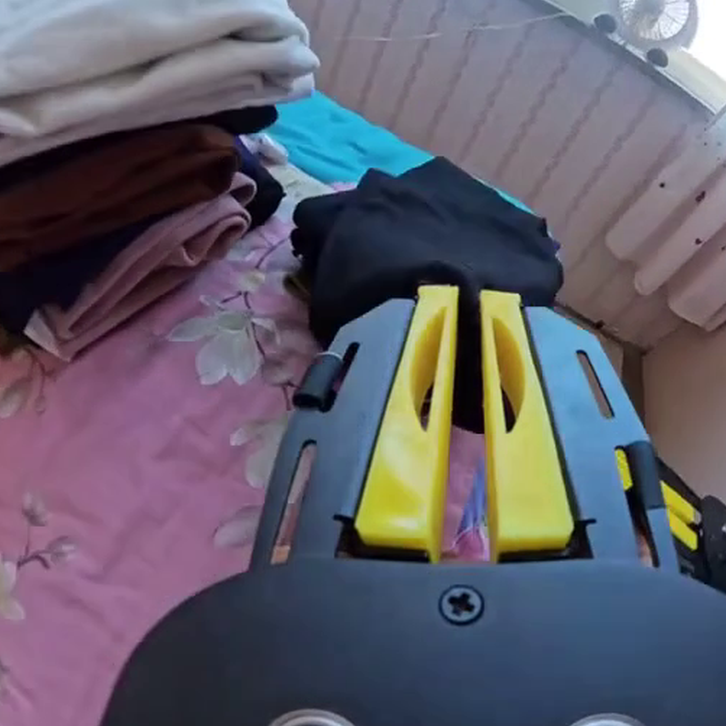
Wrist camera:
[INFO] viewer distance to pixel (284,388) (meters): 0.47
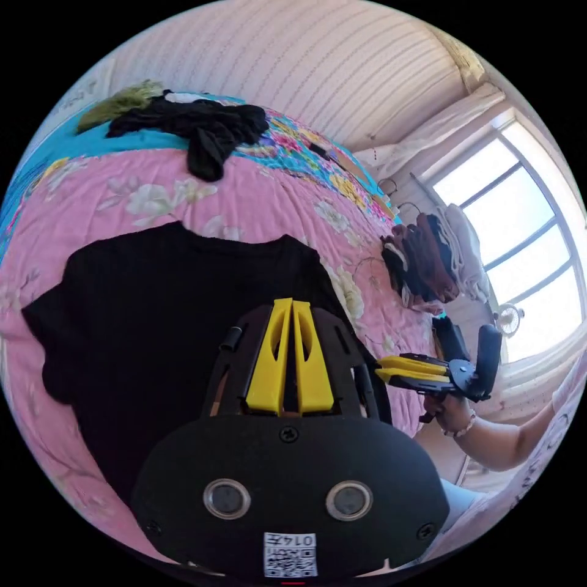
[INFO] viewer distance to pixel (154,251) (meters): 0.21
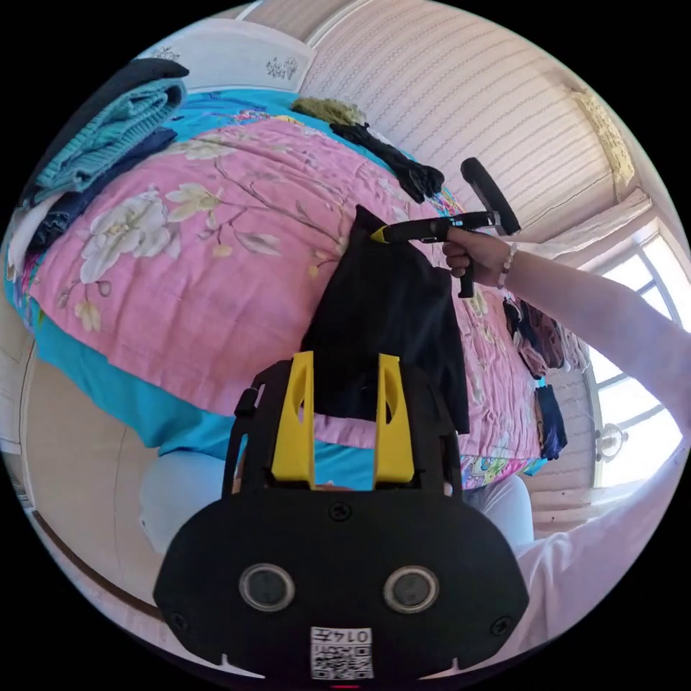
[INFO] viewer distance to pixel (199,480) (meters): 0.16
